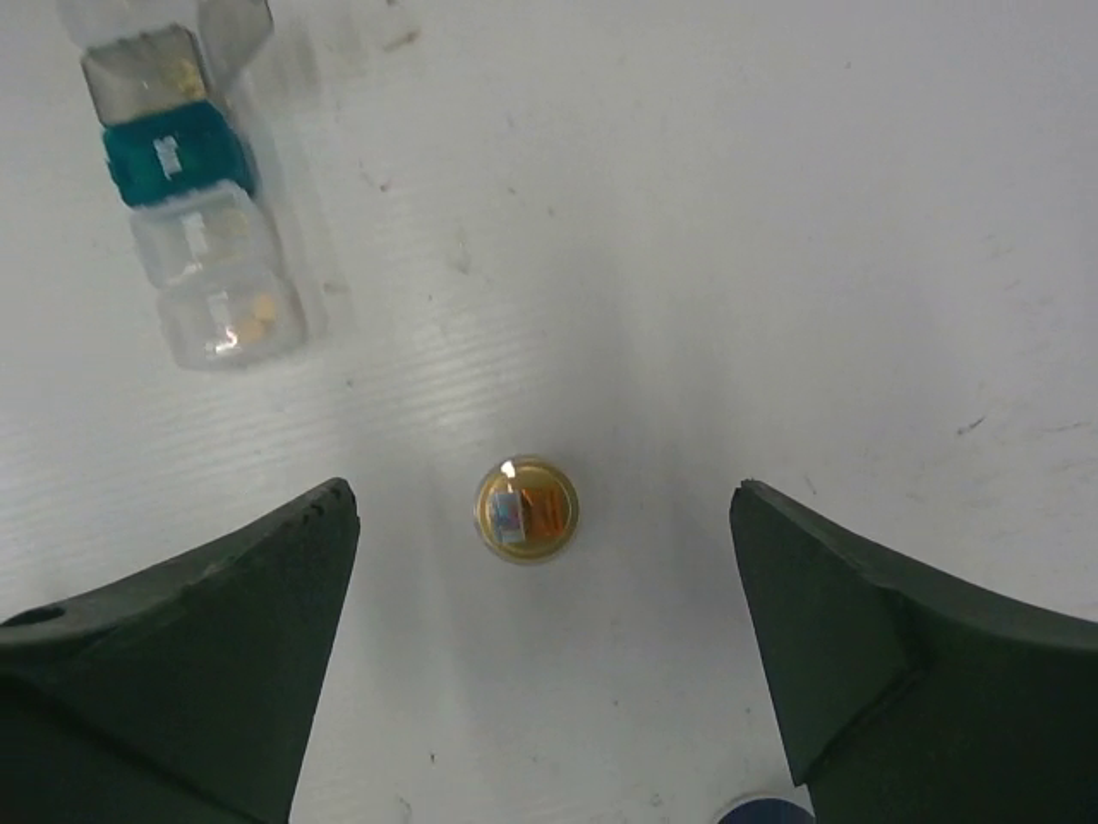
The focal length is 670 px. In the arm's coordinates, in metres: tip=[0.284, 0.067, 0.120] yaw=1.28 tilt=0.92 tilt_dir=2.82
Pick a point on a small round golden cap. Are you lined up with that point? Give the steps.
Small round golden cap: pixel (527, 512)
Spot straight below the gripper: (535, 476)
Error right in the picture ≈ -0.003 m
Error up in the picture ≈ -0.014 m
Picture right, in the arm's axes = (cos(yaw), sin(yaw)) = (cos(1.28), sin(1.28)) = (0.287, 0.958)
Picture up, in the arm's axes = (-sin(yaw), cos(yaw)) = (-0.958, 0.287)
Move = error right × picture right + error up × picture up = -0.003 × (0.287, 0.958) + (-0.014) × (-0.958, 0.287) = (0.013, -0.007) m
Goal = tip + move = (0.284, 0.067) + (0.013, -0.007) = (0.297, 0.060) m
Length of the move = √(0.013² + (-0.007)²) = 0.015 m
Lined up (within 0.02 m)? 0.015 < 0.02, so yes
